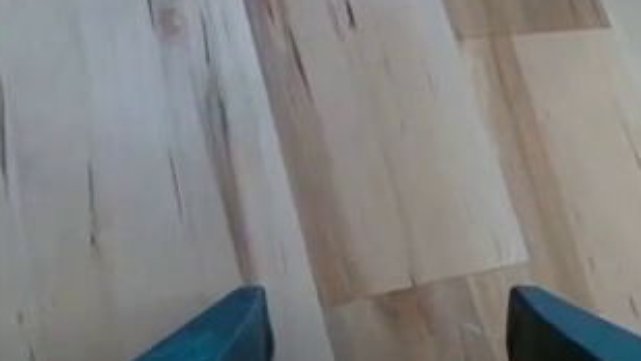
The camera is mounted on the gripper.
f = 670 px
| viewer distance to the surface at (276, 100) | 5 in |
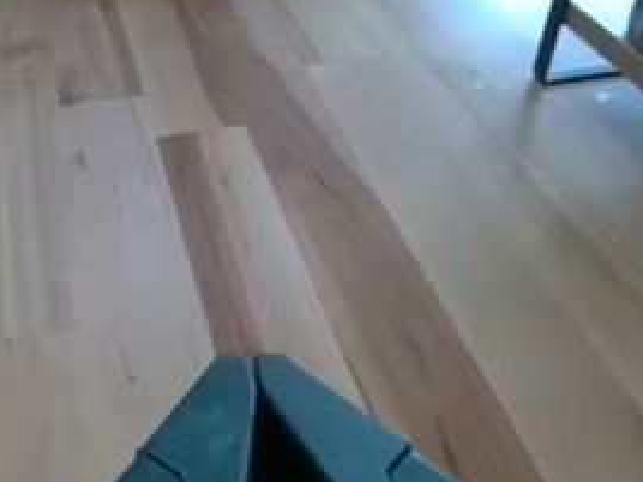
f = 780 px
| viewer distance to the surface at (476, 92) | 16 in |
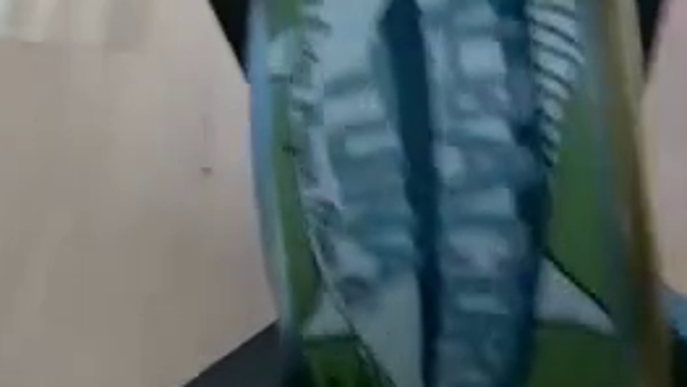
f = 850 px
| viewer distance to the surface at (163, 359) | 6 in |
